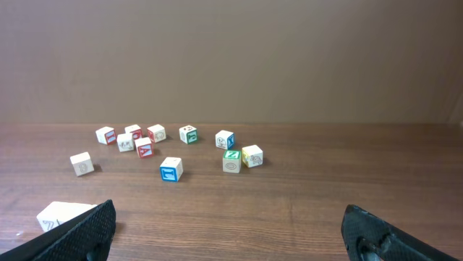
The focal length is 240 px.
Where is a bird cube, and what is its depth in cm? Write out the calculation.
Position in the image: (171, 169)
Edges: (171, 157), (171, 181)
Apparent span = 181 - 157 = 24 px
Real span: about 4.2 cm
Distance from the camera = focal length * real span / apparent span = 240 * 4.2 / 24 = 42.0 cm
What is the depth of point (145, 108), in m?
0.643
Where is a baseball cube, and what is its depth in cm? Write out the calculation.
Position in the image: (81, 160)
Edges: (79, 154), (85, 173)
Apparent span = sqrt((85 - 79)^2 + (173 - 154)^2) = 20 px
Real span: about 3.9 cm
Distance from the camera = focal length * real span / apparent span = 240 * 3.9 / 20 = 46.8 cm
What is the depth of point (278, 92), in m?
0.601
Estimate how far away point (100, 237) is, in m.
0.084
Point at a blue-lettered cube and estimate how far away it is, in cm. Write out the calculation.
Position in the image: (226, 136)
Edges: (215, 139), (234, 139)
Apparent span = 234 - 215 = 19 px
Real span: about 4.1 cm
Distance from the camera = focal length * real span / apparent span = 240 * 4.1 / 19 = 51.8 cm
